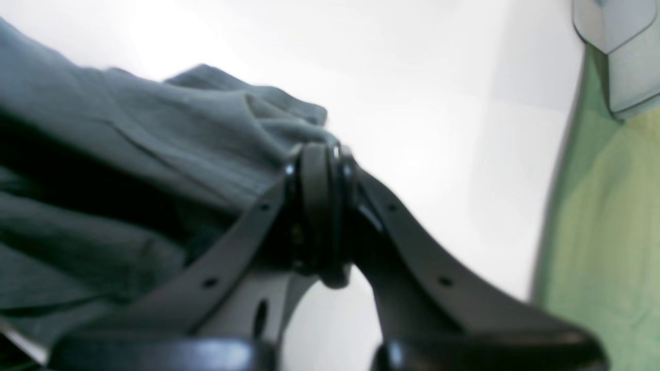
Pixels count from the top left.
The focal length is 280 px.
the spot at (496, 157) camera distance: 11.3 inches
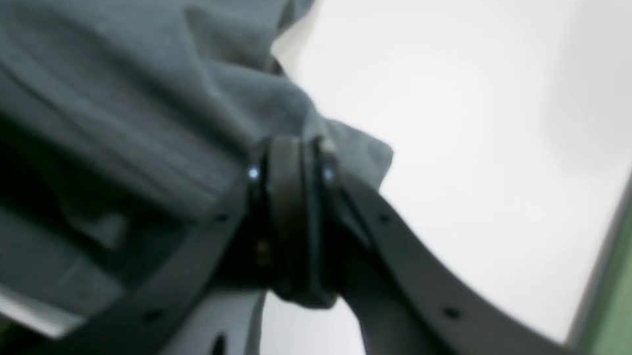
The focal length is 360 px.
the spot at (187, 282) camera distance: 2.5 inches
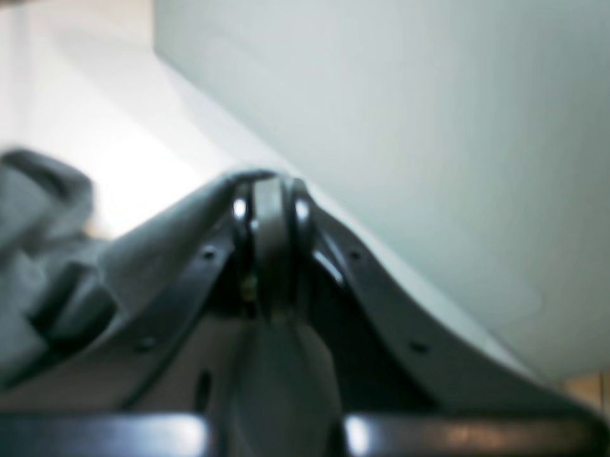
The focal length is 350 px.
the spot at (177, 66) camera distance: 20.9 inches
